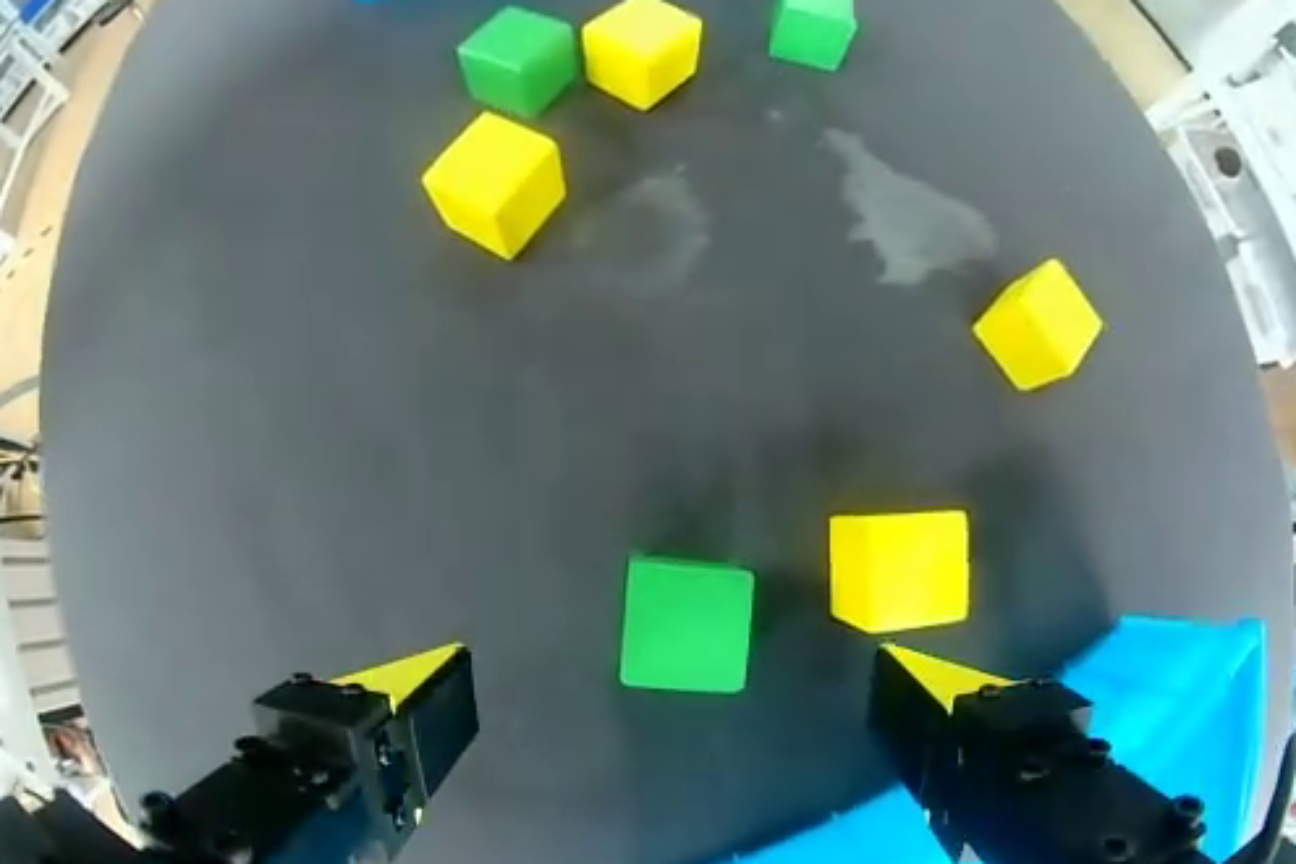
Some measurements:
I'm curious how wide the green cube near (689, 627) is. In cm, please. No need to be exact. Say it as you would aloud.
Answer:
Three centimetres.
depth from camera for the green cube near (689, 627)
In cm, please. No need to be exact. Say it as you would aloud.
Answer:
Twelve centimetres.
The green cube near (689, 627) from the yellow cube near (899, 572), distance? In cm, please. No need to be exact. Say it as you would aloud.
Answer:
Five centimetres.
